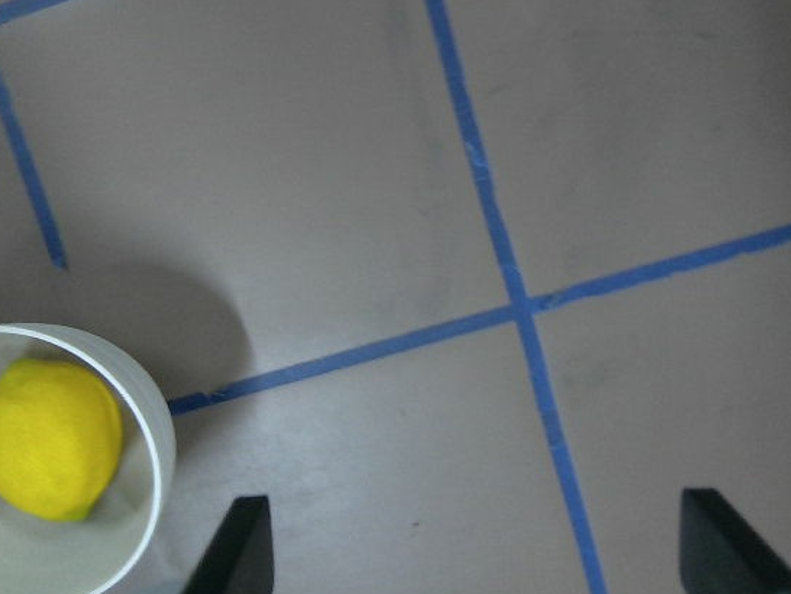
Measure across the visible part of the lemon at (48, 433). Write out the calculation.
Real size ~ 7.9 cm
Edges: (23, 510), (72, 364)
Size in the image = sqrt((72 - 23)**2 + (510 - 364)**2) = 154 px
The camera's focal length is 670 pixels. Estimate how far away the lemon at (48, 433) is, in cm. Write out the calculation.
Depth = focal length * real size / size in the image = 670 * 7.9 / 154 = 34.4 cm
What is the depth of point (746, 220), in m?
0.36
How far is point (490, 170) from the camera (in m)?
0.37
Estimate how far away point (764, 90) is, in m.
0.35
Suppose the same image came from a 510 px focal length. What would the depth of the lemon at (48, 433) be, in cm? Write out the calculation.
Depth = focal length * real size / size in the image = 510 * 7.9 / 154 = 26.2 cm
